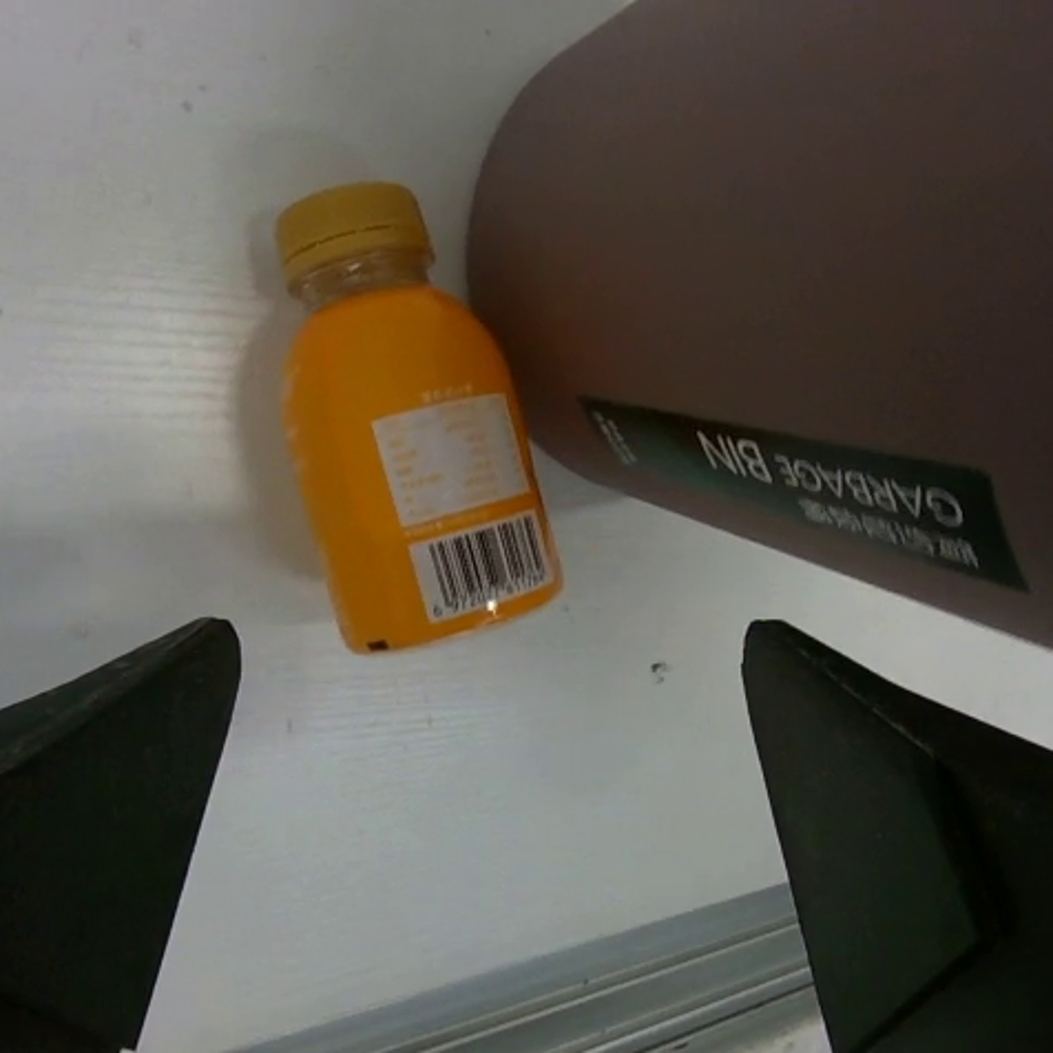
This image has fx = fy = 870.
Q1. To get the dark label over to the orange bottle, would it have to move closer to the camera or farther from the camera?
A) farther
B) closer
A1. A

Q2. Would a person carrying the orange bottle over to the dark label have to move it toward the right or the left side of the photo?
A) left
B) right
A2. B

Q3. Would a finger opening of 3 centimeters be wide enough for the orange bottle?
A) No
B) Yes
A3. A

